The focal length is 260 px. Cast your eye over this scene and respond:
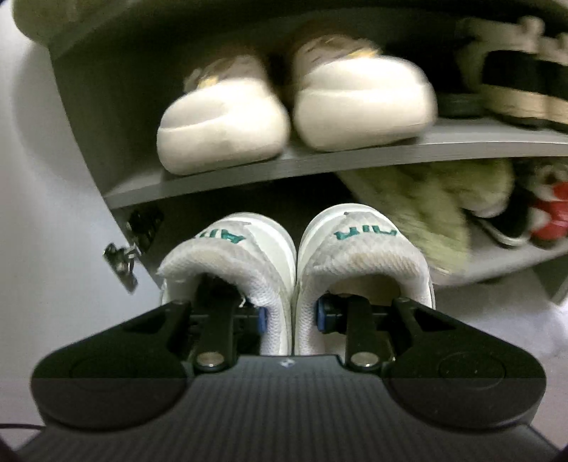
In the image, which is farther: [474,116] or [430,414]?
[474,116]

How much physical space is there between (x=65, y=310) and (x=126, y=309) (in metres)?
0.06

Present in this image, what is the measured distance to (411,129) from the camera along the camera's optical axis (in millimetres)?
128

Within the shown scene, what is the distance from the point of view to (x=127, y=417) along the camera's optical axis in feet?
0.12

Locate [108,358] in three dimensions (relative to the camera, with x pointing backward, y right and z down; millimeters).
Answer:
(-50, -46, 33)

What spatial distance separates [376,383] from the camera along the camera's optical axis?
0.162 feet

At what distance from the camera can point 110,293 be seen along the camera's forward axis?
0.17 m

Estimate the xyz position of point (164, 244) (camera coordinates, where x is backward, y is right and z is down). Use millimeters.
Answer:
(-242, -121, 14)

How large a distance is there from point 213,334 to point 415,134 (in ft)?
0.47

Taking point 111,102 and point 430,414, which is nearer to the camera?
point 430,414

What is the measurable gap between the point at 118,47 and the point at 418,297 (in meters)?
0.30

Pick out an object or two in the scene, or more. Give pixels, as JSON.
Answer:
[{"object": "grey shoe cabinet", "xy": [320, 160]}, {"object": "green fuzzy slipper", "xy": [426, 209]}]

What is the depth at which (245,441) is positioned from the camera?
36 mm

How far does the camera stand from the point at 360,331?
70 mm

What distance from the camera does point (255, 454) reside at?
3.3cm

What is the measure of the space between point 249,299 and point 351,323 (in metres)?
0.04

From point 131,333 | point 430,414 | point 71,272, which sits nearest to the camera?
point 430,414

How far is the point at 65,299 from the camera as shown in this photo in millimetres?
128
